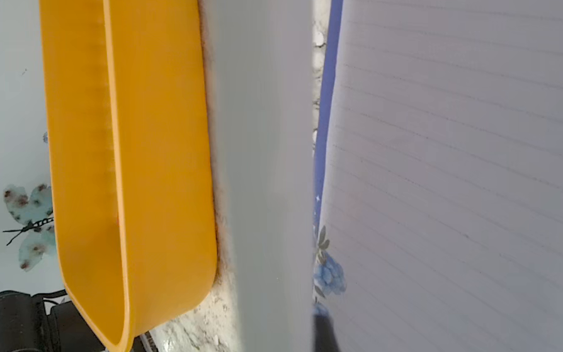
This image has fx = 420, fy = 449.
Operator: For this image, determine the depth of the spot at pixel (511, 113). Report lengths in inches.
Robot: 5.4 inches
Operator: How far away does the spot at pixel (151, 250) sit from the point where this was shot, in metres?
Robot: 0.264 metres
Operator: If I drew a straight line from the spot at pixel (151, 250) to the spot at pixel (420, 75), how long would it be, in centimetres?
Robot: 18.4 centimetres
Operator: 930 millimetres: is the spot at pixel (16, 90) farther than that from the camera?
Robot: no
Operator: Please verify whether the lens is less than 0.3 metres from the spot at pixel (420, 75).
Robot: yes
